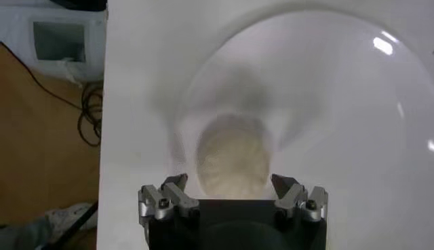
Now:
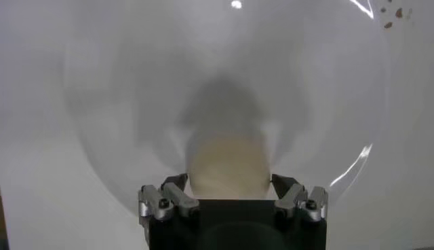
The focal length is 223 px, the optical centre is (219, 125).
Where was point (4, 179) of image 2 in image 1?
[103, 200]
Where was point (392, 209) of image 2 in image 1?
out of view
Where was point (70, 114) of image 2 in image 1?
[164, 156]
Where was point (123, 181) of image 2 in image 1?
hidden
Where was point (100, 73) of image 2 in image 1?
[196, 127]
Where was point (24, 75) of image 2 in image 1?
[134, 118]
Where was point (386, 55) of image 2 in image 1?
out of view
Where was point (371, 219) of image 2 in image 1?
out of view
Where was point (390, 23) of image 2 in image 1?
out of view
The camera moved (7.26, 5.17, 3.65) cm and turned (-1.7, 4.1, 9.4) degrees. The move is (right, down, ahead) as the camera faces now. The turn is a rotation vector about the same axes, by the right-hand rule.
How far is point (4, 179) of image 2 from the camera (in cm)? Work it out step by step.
In image 1: (103, 200)
Lens distortion: small
Without the rotation = (103, 200) rotated by (1.7, -4.1, -9.4) degrees = (97, 215)
Parallax in x = 97 - 4 = 93 px
Pixels from centre = 97 - 219 = -122 px
Depth = (focal length * move right - pixels from centre * move ahead) / parallax = (223 * 7.26 - (-122) * 3.65) / 93 = (1618.98 - (-445.3)) / 93 = 2064.28 / 93 = 22.2 cm
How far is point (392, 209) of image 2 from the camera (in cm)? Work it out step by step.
In image 1: out of view, so can't triangulate
Estimated depth: about 27.2 cm
